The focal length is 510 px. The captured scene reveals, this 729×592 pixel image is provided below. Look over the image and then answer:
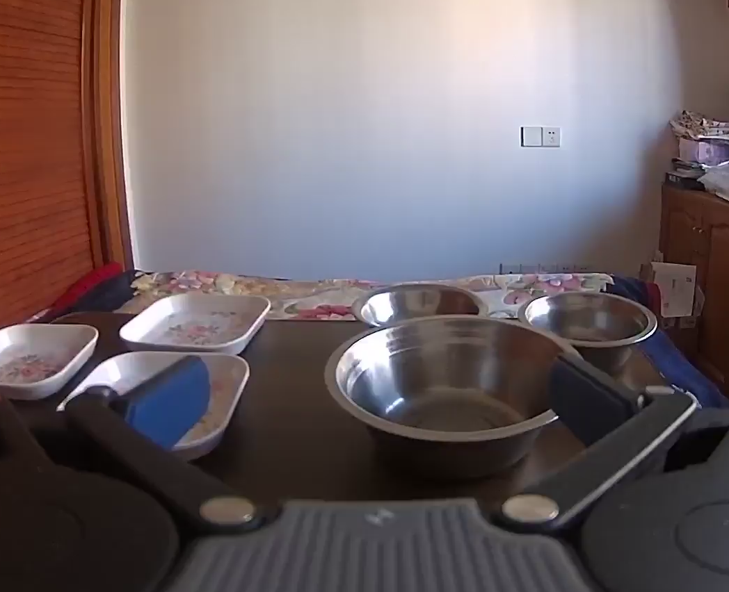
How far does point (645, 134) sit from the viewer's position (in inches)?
77.51

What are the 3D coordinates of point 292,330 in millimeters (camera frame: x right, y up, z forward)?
(-78, -38, 561)

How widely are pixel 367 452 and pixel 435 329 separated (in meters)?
0.114

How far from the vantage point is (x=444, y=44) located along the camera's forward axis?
1982 millimetres

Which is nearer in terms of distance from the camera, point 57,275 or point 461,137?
point 57,275

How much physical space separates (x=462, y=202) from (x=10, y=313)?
1.778m

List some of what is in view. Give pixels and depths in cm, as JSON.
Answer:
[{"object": "plates", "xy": [28, 356], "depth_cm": 47.8}, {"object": "big bowl", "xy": [449, 388], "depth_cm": 39.2}]

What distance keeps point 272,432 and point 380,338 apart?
11.2 cm

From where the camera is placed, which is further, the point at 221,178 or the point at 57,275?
the point at 221,178

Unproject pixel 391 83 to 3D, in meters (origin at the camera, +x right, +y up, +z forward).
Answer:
(0.111, 0.901, 2.063)

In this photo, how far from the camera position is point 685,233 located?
183.4cm

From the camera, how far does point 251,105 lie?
2165 millimetres

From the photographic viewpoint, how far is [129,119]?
7.383 feet

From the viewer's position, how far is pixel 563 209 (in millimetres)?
2125

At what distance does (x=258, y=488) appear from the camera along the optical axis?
12.34 inches

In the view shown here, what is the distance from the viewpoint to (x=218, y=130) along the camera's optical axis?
2218mm

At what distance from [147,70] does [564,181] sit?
2026mm

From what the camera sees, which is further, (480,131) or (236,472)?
(480,131)
